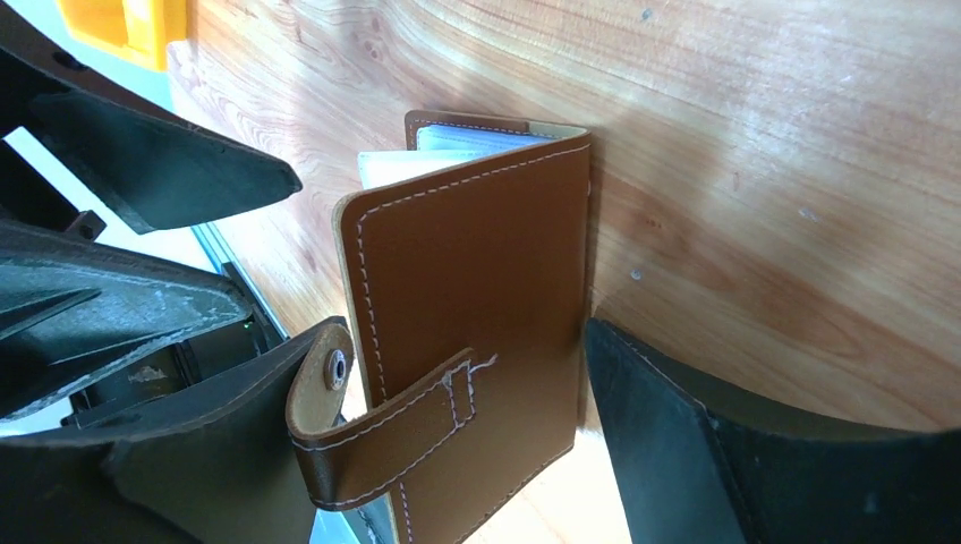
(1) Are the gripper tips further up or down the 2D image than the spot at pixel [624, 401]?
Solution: up
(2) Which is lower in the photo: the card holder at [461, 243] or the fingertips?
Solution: the fingertips
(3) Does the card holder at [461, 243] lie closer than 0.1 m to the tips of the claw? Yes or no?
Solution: yes
